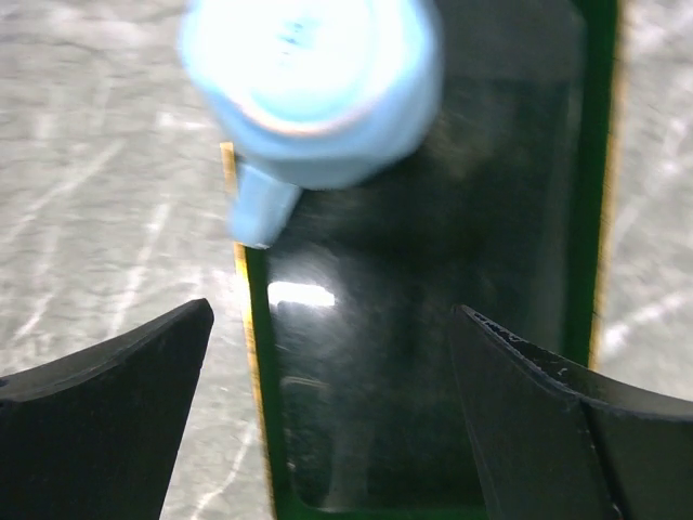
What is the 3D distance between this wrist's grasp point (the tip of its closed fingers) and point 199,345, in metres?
0.044

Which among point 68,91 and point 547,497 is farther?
point 68,91

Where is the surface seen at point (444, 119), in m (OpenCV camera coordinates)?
(0.050, -0.072, 0.213)

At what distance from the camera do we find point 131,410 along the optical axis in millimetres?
97

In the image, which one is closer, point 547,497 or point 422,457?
point 547,497

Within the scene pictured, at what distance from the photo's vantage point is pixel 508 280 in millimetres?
231

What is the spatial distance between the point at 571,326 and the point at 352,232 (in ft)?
0.421

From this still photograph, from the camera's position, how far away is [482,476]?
11.4cm

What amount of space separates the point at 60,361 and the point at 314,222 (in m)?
0.151

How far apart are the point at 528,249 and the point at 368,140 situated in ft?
0.492

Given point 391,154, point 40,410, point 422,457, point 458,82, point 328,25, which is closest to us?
point 40,410

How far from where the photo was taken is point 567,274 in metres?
0.226

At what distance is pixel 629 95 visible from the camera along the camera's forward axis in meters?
0.209

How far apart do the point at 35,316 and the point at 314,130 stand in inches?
9.32

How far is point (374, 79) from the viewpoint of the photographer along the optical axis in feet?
0.342

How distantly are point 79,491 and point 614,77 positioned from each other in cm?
24.7

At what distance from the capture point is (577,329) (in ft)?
0.736

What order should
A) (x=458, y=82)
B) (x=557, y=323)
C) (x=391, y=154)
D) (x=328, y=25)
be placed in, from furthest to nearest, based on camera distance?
(x=557, y=323), (x=458, y=82), (x=391, y=154), (x=328, y=25)

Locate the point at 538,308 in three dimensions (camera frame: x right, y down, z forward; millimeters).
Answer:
(107, 25, 234)

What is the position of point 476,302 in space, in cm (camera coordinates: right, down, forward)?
(7.3, 2.2, 23.5)

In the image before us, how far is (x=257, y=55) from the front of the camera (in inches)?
4.16

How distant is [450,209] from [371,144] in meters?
0.121

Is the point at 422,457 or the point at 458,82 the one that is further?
the point at 422,457

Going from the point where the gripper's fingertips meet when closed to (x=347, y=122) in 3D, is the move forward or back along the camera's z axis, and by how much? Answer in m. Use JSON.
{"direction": "back", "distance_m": 0.041}

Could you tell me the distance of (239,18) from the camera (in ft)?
0.341

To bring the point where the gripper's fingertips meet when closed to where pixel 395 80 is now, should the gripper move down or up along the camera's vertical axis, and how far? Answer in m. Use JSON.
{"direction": "up", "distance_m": 0.063}

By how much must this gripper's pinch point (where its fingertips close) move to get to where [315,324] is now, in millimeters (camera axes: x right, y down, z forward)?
(-11, 18, 93)
